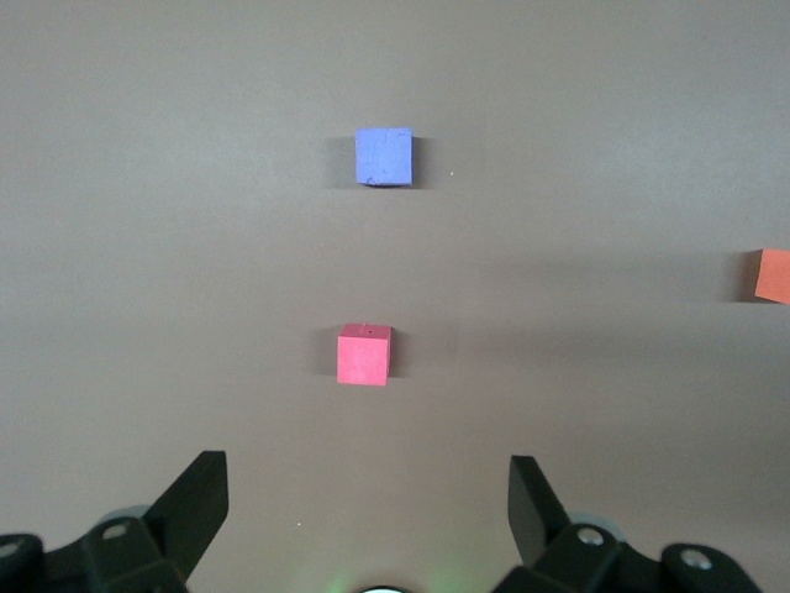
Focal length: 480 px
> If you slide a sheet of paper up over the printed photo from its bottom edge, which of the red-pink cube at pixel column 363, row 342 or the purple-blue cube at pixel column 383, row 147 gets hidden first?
the red-pink cube
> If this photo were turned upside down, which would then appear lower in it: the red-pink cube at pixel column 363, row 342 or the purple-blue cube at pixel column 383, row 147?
the purple-blue cube
